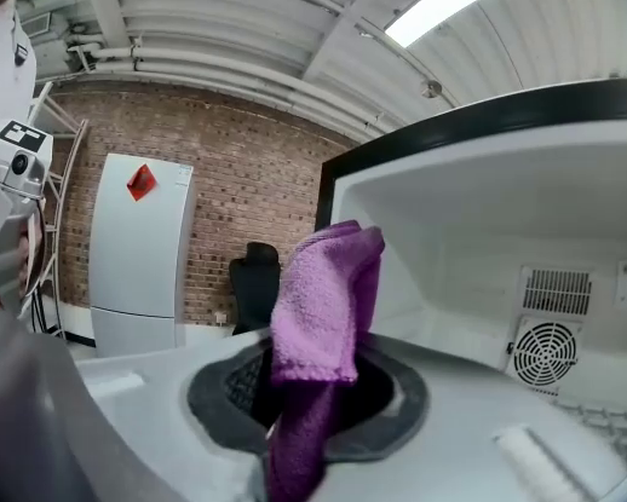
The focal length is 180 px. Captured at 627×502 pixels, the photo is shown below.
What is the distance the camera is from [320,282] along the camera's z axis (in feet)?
0.287

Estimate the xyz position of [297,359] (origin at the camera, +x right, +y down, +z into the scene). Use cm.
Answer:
(-0.7, 4.7, 7.3)

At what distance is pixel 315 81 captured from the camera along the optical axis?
126.1 cm

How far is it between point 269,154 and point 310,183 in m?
0.472

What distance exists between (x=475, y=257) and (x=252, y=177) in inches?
62.35

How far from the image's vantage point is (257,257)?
1311 millimetres

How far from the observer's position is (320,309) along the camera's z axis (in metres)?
0.082

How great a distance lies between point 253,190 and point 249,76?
38.43 inches

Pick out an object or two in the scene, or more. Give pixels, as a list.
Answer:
- tall white cabinet (138, 248)
- round fan grille (545, 352)

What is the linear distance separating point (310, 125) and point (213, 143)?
0.977 m

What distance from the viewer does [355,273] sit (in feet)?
0.324

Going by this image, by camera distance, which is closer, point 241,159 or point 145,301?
point 145,301

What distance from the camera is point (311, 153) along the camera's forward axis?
1.667m

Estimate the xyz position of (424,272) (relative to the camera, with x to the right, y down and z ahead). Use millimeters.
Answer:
(147, 31, 223)

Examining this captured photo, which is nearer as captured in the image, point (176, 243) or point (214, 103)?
point (176, 243)

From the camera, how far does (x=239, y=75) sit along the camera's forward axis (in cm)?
103.6

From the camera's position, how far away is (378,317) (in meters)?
0.181

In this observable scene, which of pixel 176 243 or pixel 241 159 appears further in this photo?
pixel 241 159
